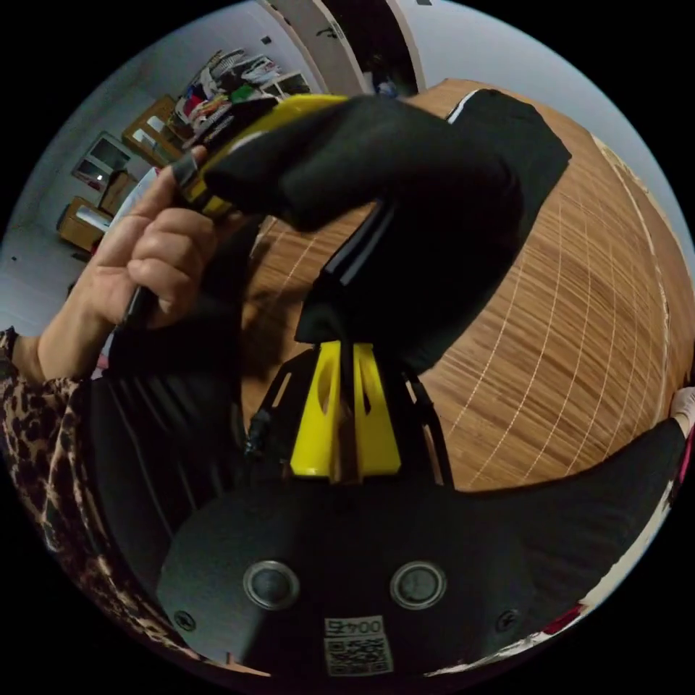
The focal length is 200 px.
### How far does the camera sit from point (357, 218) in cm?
Its depth is about 29.9 centimeters.

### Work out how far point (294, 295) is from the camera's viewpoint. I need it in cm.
29.9 centimeters, roughly.

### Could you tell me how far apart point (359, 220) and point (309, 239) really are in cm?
That's roughly 9.1 centimeters.

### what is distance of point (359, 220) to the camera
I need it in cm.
About 29.7 centimeters.

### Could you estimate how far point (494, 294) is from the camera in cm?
The depth is 22.8 centimeters.

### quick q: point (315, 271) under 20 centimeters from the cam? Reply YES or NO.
NO

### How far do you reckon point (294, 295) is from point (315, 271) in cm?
Roughly 5.1 centimeters in a straight line.

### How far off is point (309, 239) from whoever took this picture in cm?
Point (309, 239) sits about 31.5 centimeters away.

